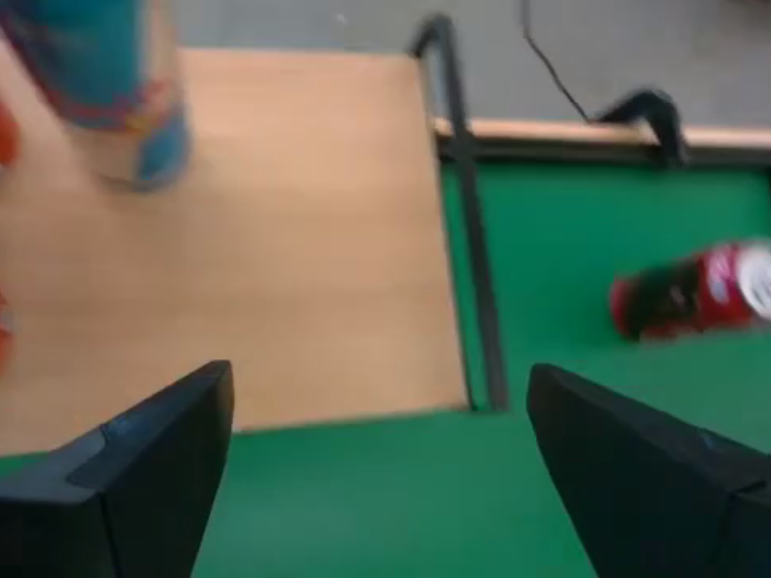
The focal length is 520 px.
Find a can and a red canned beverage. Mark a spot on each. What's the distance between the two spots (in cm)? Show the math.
Can: pixel (93, 45), depth ≈ 14.2 cm
Red canned beverage: pixel (736, 288), depth ≈ 34.4 cm
Offset across the image ≈ 34.0 cm
Depth offset = 34.4 − 14.2 = 20.2 cm
Distance = √(offset across the image² + depth offset²) = √(34.0² + 20.2²) = 39.5 cm
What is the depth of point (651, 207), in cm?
49.6
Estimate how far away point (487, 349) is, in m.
0.24
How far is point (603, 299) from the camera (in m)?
0.47
